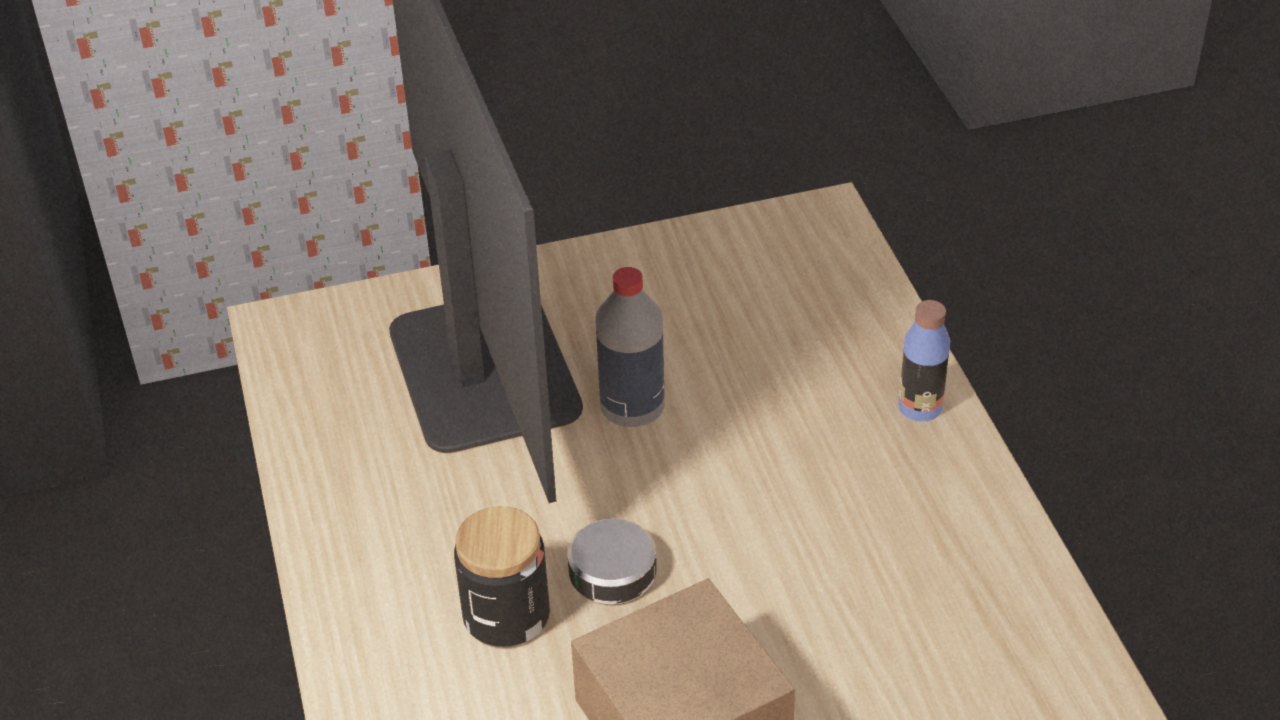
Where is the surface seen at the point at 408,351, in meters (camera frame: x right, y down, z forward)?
(-0.251, -0.009, 2.094)

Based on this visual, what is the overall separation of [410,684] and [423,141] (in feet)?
2.052

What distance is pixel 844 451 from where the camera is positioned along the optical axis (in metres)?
1.984

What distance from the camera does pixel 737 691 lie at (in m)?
1.659

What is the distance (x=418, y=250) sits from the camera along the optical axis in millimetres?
2947

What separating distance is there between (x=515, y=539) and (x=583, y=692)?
151 millimetres

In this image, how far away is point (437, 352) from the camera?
6.863 feet

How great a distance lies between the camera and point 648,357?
195.6cm

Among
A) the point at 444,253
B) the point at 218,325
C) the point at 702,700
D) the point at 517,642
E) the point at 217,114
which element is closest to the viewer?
the point at 702,700

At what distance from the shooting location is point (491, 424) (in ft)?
6.596

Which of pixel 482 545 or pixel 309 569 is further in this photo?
pixel 309 569

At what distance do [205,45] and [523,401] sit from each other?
102.6 cm

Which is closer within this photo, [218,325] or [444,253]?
[444,253]

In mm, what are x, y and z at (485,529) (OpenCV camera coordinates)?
(-141, 155, 1766)

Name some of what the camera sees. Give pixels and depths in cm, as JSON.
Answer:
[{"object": "bottle", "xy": [630, 352], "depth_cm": 194.3}, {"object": "can", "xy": [612, 561], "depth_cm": 183.9}]

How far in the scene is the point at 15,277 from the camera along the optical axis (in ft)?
8.382

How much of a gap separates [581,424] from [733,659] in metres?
0.414

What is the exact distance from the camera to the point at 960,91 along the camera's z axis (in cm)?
338.7
